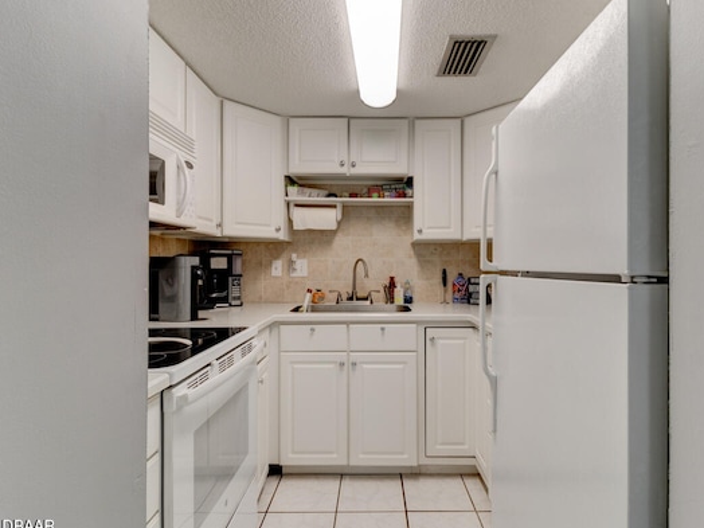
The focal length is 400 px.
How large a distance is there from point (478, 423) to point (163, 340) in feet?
5.44

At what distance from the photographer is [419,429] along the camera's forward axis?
2.30 metres

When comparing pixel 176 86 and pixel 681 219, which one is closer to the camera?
pixel 681 219

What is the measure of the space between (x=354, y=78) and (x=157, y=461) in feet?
6.25

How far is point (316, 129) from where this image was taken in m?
2.66

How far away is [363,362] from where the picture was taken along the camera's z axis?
2.31 m

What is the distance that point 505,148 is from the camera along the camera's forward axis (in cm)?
116

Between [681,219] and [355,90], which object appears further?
[355,90]

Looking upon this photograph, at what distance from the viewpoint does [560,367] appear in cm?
79

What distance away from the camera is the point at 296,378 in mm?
2316

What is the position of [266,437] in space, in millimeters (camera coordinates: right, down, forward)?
(-450, 926, 2183)

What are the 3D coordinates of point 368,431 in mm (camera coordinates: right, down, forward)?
(100, 958, 2294)

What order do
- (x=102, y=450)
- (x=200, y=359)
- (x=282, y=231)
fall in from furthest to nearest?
(x=282, y=231) → (x=200, y=359) → (x=102, y=450)

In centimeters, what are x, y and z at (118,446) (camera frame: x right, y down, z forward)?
(-31, 24, 56)

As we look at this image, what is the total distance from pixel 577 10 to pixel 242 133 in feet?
6.04

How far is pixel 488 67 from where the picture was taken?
1973mm

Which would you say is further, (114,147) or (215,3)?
(215,3)

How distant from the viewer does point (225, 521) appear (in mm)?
1430

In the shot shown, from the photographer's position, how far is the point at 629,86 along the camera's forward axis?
0.58 metres

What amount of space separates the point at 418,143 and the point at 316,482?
84.6 inches

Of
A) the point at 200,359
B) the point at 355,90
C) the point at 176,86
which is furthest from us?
the point at 355,90

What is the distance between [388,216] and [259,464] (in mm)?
1784

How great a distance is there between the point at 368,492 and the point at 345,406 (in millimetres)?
453
